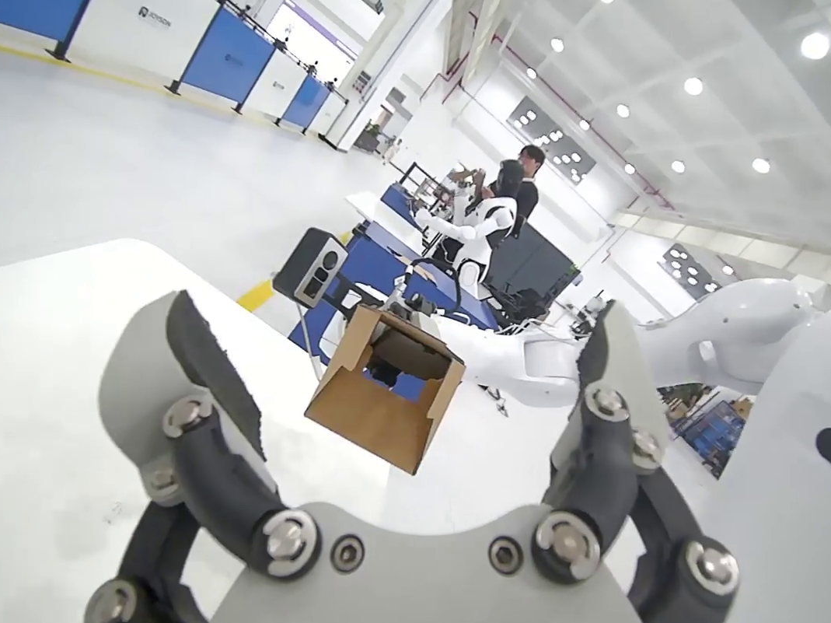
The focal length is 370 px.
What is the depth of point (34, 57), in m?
2.402
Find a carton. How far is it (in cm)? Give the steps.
Location: (386, 411)
Edge pixels: (330, 358), (444, 415)
Size in the image = √((444 - 330)² + (415 - 358)²) = 127 px
True size ≈ 8.0 cm
Distance = focal length × true size / size in the image = 370 × 8.0 / 127 = 23.3 cm
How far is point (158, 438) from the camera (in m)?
0.075
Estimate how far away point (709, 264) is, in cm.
655.3
